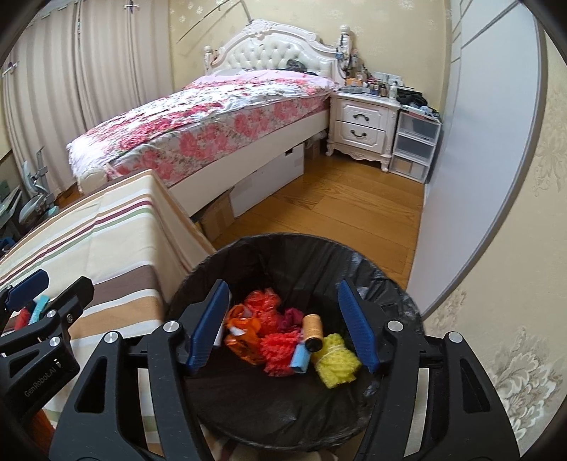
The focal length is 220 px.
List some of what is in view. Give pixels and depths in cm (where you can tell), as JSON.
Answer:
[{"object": "orange plastic wrapper", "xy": [243, 342], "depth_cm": 24.5}, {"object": "thread spool", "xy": [312, 332]}, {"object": "yellow sponge-like wad", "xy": [335, 360], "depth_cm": 21.7}]

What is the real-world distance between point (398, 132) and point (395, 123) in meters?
0.072

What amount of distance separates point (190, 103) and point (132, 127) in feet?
1.136

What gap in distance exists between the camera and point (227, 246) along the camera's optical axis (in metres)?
0.288

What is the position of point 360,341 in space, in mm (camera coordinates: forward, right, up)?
(79, 32, -47)

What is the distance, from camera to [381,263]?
93.6cm

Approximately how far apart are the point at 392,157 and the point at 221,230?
1.335m

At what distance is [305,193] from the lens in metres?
1.356

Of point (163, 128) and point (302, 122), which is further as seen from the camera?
point (302, 122)

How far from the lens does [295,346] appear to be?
0.764 ft

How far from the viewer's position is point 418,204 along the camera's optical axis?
125.3 centimetres

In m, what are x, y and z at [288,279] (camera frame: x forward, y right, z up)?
(0.308, 0.006, -0.072)

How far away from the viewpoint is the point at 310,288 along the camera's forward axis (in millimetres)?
288

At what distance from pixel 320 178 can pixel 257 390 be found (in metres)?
1.411

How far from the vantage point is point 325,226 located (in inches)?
44.58

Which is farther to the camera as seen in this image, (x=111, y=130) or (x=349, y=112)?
(x=349, y=112)

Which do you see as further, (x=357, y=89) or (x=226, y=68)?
(x=226, y=68)

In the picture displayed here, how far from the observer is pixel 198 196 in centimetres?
85.3
